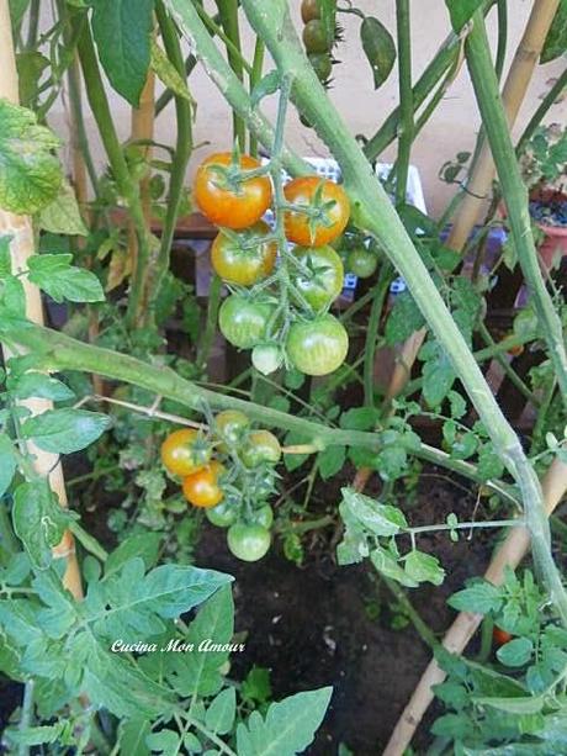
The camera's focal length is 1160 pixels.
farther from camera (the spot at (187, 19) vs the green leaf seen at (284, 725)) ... The green leaf seen at (284, 725)
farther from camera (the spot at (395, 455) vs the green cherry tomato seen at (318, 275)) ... The spot at (395, 455)
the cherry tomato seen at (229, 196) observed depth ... 45.3 cm
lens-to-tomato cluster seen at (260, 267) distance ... 47.3 cm
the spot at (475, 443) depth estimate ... 64.6 cm
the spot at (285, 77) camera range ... 41.0 cm
